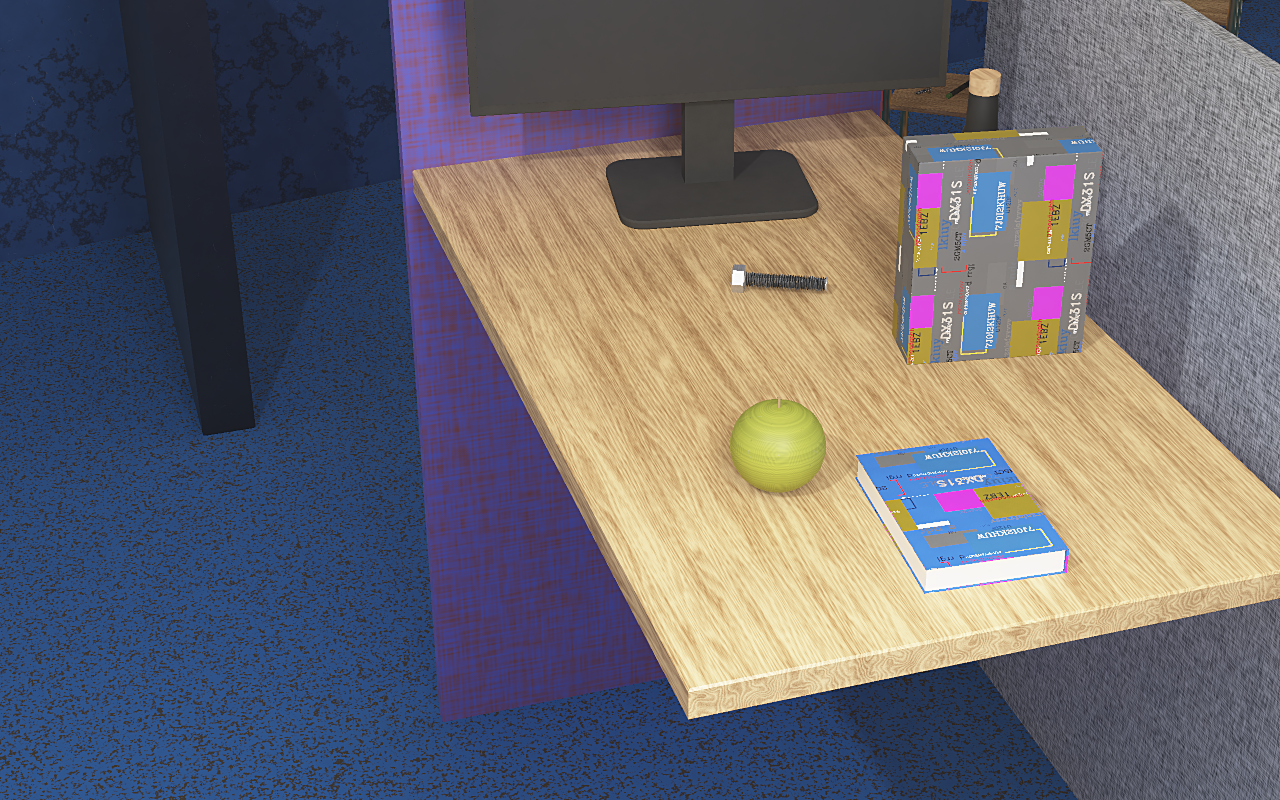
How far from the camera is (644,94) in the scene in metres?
2.31

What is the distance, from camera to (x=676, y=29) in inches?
89.80

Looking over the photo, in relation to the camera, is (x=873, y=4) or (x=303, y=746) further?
(x=303, y=746)

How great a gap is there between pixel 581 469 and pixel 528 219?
0.52 m

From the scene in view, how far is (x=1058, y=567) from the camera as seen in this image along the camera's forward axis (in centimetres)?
174.1

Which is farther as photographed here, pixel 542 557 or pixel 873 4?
pixel 542 557

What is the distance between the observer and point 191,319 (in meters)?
3.38

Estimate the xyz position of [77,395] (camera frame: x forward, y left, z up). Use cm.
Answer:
(361.2, 95.3, 0.8)

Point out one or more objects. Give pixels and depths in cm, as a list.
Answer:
- book [960, 515]: 177.5 cm
- bolt [773, 280]: 216.7 cm

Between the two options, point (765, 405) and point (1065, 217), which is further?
point (1065, 217)

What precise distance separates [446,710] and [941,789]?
2.162 feet

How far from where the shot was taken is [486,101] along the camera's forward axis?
2.29 meters

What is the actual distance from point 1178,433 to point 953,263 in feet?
0.85

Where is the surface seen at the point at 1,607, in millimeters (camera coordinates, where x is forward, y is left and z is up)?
(3085, 924, -300)

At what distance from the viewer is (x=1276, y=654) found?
2.18 metres

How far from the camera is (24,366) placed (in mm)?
3701

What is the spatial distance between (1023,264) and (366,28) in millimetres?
2428

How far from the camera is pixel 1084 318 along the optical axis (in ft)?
6.70
